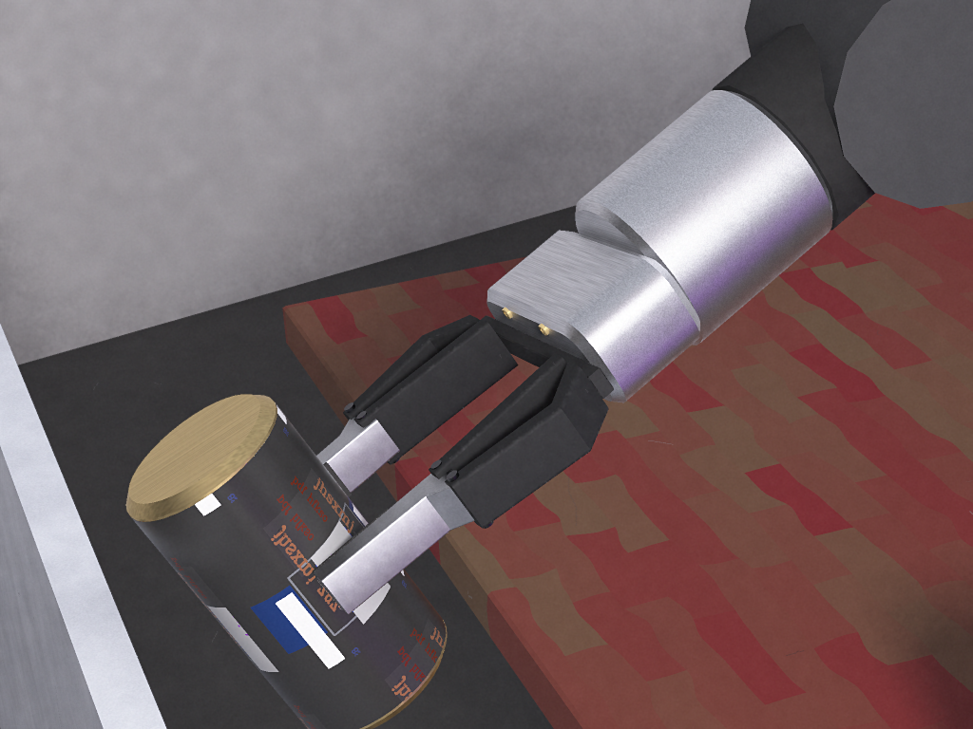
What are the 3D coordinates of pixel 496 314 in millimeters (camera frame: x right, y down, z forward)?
(4, -20, 841)

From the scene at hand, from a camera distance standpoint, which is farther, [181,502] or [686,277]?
[686,277]

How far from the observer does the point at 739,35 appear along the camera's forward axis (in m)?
3.841

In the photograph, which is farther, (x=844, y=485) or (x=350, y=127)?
(x=350, y=127)

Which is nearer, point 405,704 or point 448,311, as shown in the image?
point 405,704

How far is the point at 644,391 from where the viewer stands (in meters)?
1.281

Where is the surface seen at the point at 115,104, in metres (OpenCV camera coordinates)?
(-0.571, -0.400, 3.251)

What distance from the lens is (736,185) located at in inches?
31.15

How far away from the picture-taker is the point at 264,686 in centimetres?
251.0

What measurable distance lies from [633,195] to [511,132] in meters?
2.882

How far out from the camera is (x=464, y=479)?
29.19 inches

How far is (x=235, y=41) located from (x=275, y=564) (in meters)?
2.653

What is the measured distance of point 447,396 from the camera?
83.5 cm

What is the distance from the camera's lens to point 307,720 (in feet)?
2.596

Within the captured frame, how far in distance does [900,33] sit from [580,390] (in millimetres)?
182

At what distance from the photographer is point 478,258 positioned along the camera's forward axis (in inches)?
141.74

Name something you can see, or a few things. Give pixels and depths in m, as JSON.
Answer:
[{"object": "can", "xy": [264, 554], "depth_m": 0.747}]

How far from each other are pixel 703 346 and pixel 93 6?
205.1 centimetres
